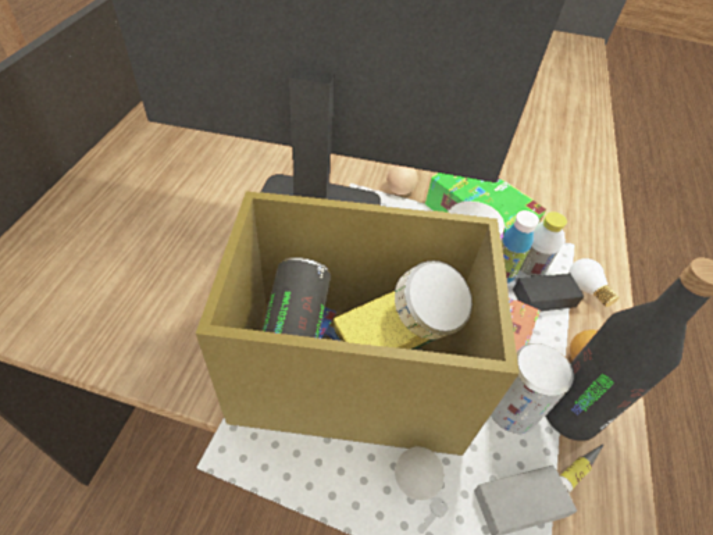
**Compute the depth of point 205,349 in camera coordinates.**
About 0.481 m

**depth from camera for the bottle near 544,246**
About 0.748 m

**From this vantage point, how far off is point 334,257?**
About 0.649 m

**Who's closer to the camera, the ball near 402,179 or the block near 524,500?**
The block

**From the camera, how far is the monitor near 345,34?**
About 0.608 m

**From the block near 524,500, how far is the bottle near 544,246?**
About 0.353 m

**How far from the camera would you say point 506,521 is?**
About 0.560 m

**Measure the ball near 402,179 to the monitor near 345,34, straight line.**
About 0.320 m

